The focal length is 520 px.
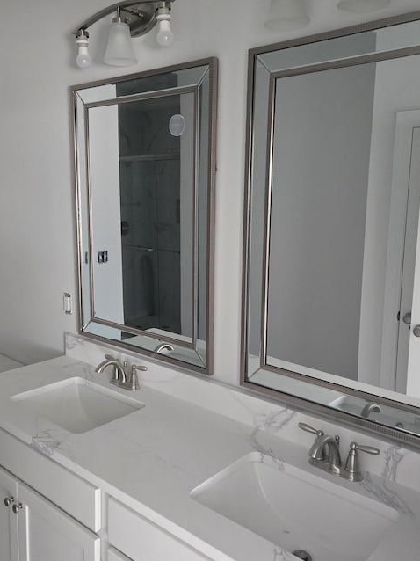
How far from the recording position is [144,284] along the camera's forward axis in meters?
1.93

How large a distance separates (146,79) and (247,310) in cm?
87

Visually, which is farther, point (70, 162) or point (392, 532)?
point (70, 162)

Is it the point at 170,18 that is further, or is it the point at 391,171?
the point at 170,18

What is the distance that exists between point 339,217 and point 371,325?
0.97ft

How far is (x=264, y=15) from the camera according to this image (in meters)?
1.47

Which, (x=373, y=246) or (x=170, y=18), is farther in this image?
(x=170, y=18)

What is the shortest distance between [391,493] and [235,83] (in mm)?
1200

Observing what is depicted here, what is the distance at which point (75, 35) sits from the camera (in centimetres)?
200

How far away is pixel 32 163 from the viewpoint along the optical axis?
232cm

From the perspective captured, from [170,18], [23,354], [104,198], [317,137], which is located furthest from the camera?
[23,354]

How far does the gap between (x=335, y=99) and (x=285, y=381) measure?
80 centimetres

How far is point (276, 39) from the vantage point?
1453 millimetres

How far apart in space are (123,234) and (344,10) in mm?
1082

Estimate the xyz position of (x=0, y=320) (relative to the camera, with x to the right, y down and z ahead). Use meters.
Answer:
(-1.10, 0.21, 2.68)

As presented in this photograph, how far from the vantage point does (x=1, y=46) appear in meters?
2.36

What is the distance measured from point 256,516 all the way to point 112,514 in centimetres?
37

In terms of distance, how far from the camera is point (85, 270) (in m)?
2.14

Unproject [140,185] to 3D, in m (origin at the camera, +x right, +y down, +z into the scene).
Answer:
(-0.25, -0.35, 1.87)

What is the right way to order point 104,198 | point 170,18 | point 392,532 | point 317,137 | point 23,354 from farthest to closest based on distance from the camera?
point 23,354 > point 104,198 > point 170,18 > point 317,137 > point 392,532

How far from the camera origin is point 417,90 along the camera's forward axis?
122 centimetres

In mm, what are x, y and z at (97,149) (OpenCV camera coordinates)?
(-439, -515, 2007)

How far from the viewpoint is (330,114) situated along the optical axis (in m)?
1.37
